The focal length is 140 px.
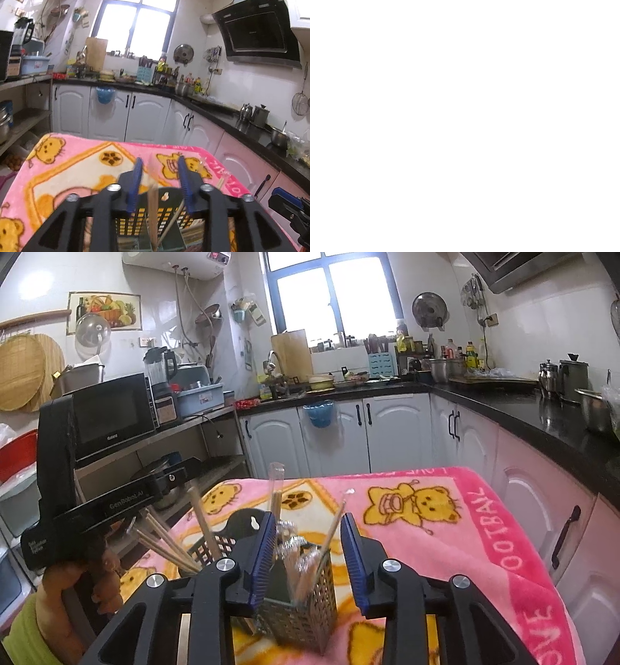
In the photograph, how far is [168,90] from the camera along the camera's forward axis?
160.1 centimetres

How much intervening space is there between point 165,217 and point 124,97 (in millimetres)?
1223

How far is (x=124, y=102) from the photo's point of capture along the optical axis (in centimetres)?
132.3

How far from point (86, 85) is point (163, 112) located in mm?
834

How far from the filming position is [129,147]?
58.1cm

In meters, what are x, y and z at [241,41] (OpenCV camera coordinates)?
(0.811, -0.816, 0.952)

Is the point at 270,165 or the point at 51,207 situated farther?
the point at 270,165

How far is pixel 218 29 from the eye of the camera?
149.4 cm

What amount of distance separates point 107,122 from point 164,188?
4.225 feet

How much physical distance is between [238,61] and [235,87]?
30.4 centimetres

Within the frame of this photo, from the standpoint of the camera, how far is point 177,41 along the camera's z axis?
5.668 ft

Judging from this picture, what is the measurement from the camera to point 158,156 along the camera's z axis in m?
0.555

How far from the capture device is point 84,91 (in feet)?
3.889

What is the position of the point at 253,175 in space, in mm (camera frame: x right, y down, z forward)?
(426, 211, 464)

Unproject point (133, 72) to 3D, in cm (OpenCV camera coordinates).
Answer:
(-29.3, -69.9, 173.7)

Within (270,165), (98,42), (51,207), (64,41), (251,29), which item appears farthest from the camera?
(98,42)

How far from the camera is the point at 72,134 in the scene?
4.307 ft

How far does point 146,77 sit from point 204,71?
809 mm

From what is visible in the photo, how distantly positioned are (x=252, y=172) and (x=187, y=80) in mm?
1324

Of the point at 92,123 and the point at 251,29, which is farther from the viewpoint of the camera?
the point at 92,123

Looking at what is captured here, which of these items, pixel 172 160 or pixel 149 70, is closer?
pixel 172 160

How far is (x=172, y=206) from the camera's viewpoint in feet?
0.639

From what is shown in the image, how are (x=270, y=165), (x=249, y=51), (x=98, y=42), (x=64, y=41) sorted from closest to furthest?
(x=270, y=165) → (x=249, y=51) → (x=64, y=41) → (x=98, y=42)
